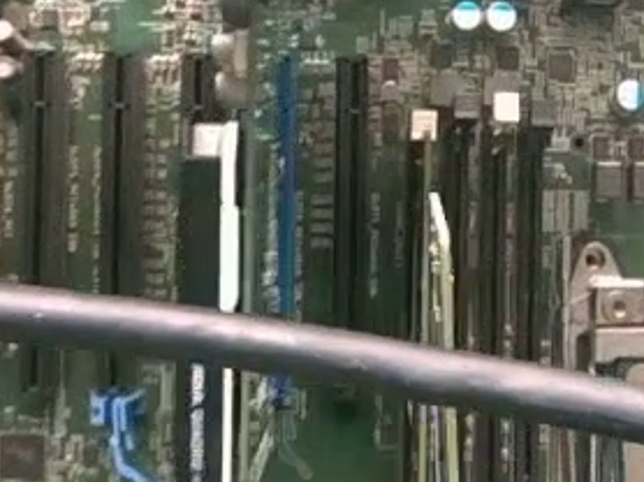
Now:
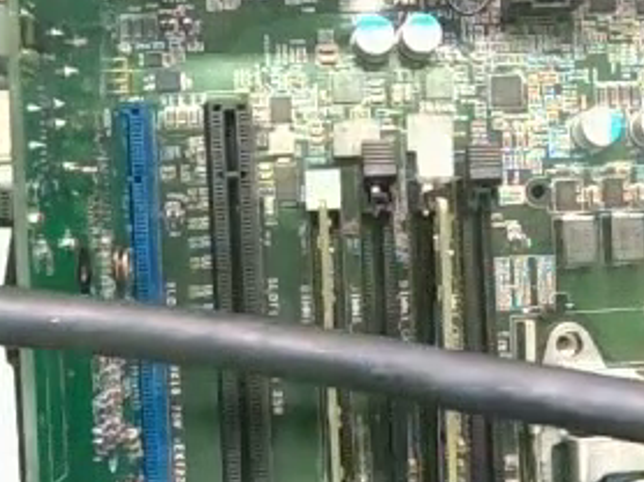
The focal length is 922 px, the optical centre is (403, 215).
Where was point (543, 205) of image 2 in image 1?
[582, 153]
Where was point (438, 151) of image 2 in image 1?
[508, 107]
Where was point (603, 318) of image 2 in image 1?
[622, 242]
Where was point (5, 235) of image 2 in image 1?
[233, 126]
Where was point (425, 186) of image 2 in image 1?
[496, 130]
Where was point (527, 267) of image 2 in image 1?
[567, 199]
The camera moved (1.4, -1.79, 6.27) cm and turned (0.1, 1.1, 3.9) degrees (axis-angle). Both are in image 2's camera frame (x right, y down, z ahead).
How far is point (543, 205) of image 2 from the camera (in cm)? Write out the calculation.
In image 1: (582, 153)
Lens distortion: small
Corrected for the turn = (582, 153) rotated by (-0.1, -1.1, -3.9) degrees = (559, 143)
Disparity in y = 143 - 205 = -62 px
Pixels from centre = 143 - 215 = -72 px
Depth = (focal length · move down - pixels from centre · move ahead) / disparity = (922 · (-1.79) - (-72) · 6.27) / (-62) = (-1650.38 - (-451.44)) / (-62) = -1198.94 / (-62) = 19.3 cm
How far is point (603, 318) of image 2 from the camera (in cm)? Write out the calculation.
In image 1: (622, 242)
Lens distortion: small
Corrected for the turn = (622, 242) rotated by (-0.1, -1.1, -3.9) degrees = (605, 229)
Disparity in y = 229 - 318 = -89 px
Pixels from centre = 229 - 215 = 14 px
Depth = (focal length · move down - pixels from centre · move ahead) / disparity = (922 · (-1.79) - 14 · 6.27) / (-89) = (-1650.38 - 87.78) / (-89) = -1738.16 / (-89) = 19.5 cm
